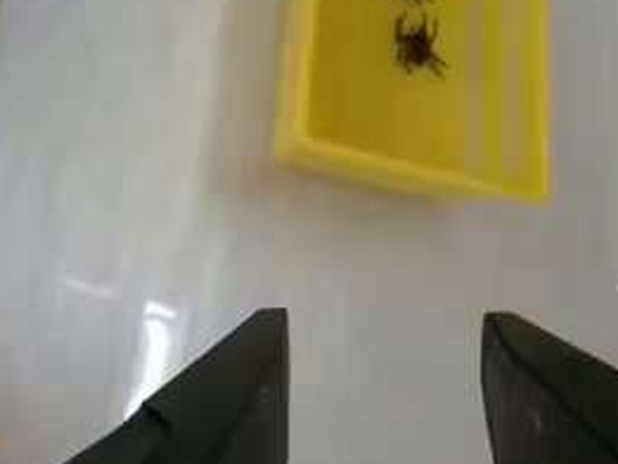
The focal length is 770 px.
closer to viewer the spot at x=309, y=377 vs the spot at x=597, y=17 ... the spot at x=309, y=377
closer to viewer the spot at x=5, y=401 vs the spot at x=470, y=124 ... the spot at x=5, y=401
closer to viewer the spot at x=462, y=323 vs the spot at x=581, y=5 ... the spot at x=462, y=323
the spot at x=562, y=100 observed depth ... 40 cm
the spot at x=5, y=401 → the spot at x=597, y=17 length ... 36 cm
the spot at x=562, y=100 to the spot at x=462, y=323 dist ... 14 cm
